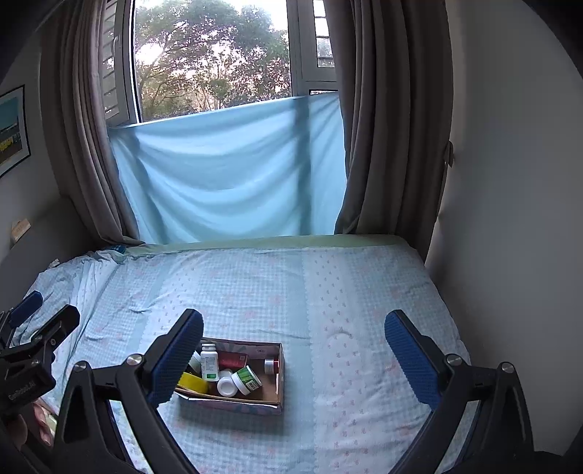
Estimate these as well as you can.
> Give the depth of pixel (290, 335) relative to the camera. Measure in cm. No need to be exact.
64 cm
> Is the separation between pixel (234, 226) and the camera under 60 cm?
No
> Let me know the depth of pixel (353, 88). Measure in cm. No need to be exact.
65 cm
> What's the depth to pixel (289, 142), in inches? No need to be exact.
37 in
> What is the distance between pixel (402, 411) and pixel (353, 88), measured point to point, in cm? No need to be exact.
104 cm
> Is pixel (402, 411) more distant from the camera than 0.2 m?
Yes
